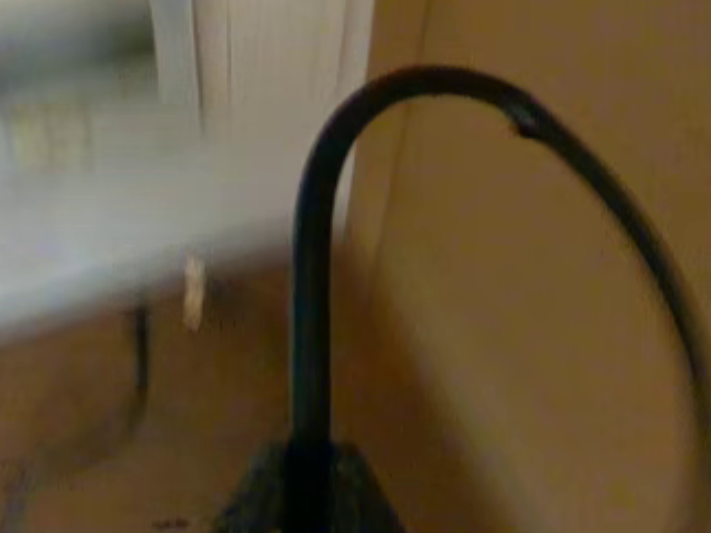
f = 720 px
**Question:** How far is the surface at (170, 459) to the surface at (588, 82)?
**Answer:** That's roughly 33.5 cm.

**Question:** Tell me the distance from the viewpoint to the surface at (7, 131).
**Answer:** Approximately 37.0 cm.

**Question:** What depth does the camera see the surface at (170, 459) at?
**Answer:** About 46.1 cm from the camera.

**Question:** Can you tell how far the surface at (692, 186) is from the camera?
**Answer:** Roughly 27.1 cm from the viewpoint.

